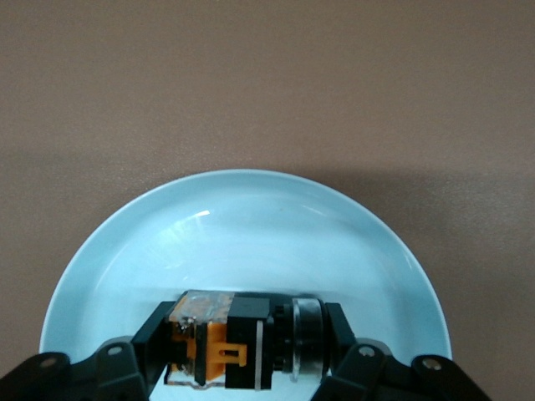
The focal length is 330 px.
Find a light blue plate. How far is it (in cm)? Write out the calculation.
Pixel: (247, 230)
Edge pixels: (69, 265), (421, 266)
Apparent size = √((421 − 69)² + (266 − 265)²) = 352 px
Physical size ≈ 15.5 cm
Distance from the camera = focal length × physical size / apparent size = 330 × 15.5 / 352 = 14.5 cm
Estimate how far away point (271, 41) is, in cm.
15.7
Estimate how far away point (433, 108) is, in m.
0.157
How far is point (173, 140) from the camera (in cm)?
16.0
